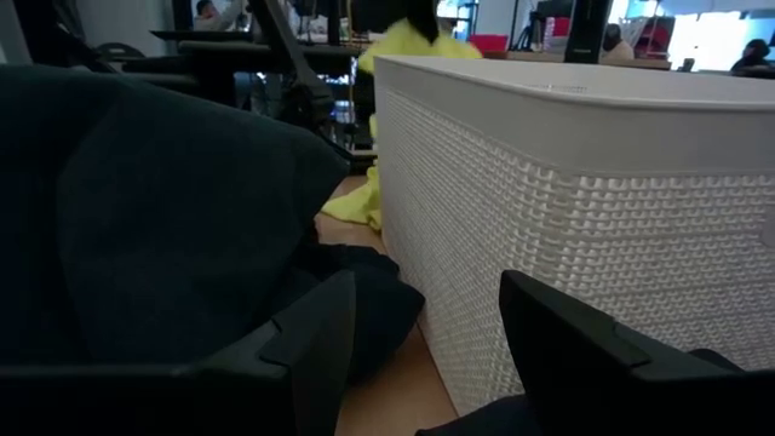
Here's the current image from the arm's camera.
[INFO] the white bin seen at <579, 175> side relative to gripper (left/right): right
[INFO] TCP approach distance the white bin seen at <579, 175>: 3.3 cm
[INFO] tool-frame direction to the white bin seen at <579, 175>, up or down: up
